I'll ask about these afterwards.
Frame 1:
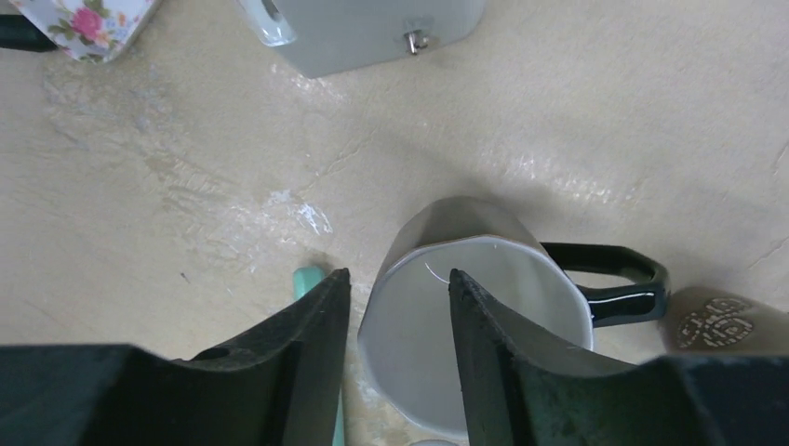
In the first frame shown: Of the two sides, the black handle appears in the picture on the right.
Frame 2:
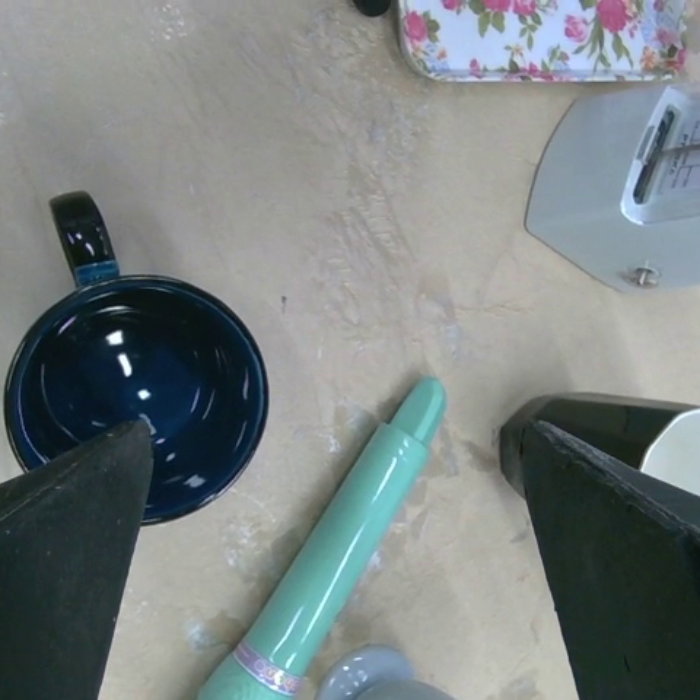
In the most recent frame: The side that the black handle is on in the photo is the left.
